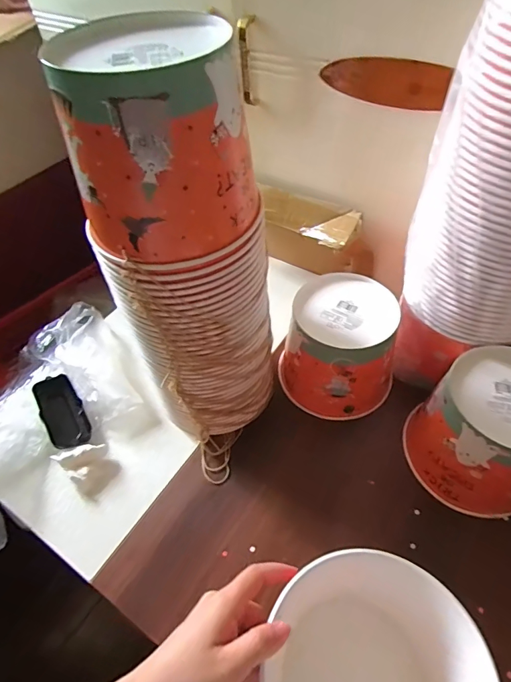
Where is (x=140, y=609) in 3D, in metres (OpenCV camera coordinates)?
(-0.122, 0.285, 0.437)

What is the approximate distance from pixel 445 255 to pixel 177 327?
283mm

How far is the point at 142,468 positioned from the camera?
53.9 centimetres

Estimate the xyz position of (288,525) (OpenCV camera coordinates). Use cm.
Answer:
(3.9, 21.8, 48.6)

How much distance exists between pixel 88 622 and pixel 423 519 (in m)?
1.146

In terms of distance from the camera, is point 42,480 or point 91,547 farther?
point 42,480

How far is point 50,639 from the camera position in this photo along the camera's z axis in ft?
3.708

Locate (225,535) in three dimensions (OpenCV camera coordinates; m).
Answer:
(-0.035, 0.227, 0.481)

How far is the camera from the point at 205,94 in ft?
0.907

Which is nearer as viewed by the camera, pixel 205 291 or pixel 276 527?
pixel 205 291

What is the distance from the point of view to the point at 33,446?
21.95 inches

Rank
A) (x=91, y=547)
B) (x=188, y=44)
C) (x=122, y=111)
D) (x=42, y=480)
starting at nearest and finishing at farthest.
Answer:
(x=122, y=111), (x=188, y=44), (x=91, y=547), (x=42, y=480)

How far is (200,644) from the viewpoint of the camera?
0.292m

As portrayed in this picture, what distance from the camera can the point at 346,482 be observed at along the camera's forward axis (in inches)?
20.10

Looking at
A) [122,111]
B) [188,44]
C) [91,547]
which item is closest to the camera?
[122,111]

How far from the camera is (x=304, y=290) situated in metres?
0.550

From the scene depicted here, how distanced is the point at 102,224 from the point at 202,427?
0.978 feet

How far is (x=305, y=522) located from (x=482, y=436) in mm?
220

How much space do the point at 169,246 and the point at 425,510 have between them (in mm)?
415

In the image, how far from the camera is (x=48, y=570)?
1164 mm

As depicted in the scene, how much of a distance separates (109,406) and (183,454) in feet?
0.419

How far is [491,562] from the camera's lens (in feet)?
1.492

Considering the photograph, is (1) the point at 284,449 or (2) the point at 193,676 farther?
(1) the point at 284,449
